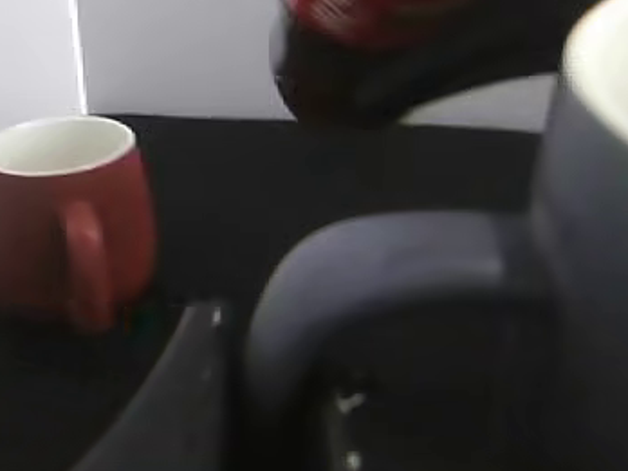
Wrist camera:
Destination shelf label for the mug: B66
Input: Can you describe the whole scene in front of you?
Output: A red mug with a pale interior sits on the left of a black surface, and a grey mug with a large handle is very close on the right. A blurry red and black object is at the top, in front of a pale wall. Dark gripper parts reach in from the bottom.
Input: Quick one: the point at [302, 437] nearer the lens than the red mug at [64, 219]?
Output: Yes.
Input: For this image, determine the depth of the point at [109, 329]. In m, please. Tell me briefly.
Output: Its depth is about 0.434 metres.
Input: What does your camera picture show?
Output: It shows a red mug and a close-up grey mug with its handle on a dark surface, with gripper fingers at the edges and a blurry red and black object at the top.
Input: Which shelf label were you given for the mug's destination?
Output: B66
